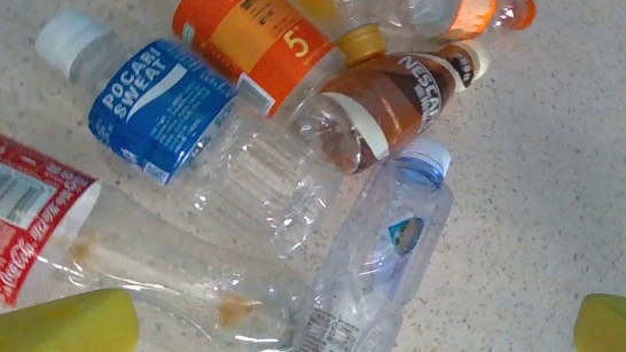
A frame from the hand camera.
<question>Which direction of camera yaw, left or right, would take the white-capped bottle @ (163, 111) farther from the middle of the image?</question>
<answer>right</answer>
<question>Suppose a check flags an error unless the orange cap @ (530, 8) sits left of the gripper from the camera's view. Would the check pass?</question>
<answer>no</answer>
<question>Turning the picture a quarter turn counterclockwise, is the orange cap @ (530, 8) then below or above the white-capped bottle @ (163, 111)?</question>
<answer>above</answer>
<question>Would the white-capped bottle @ (163, 111) lead if the white-capped bottle @ (163, 111) and the orange cap @ (530, 8) got reeled in toward the camera together?</question>
<answer>yes</answer>
<question>In image coordinates where y increases downward, which object has the bigger y value: the orange cap @ (530, 8) or the white-capped bottle @ (163, 111)?</question>
<answer>the white-capped bottle</answer>
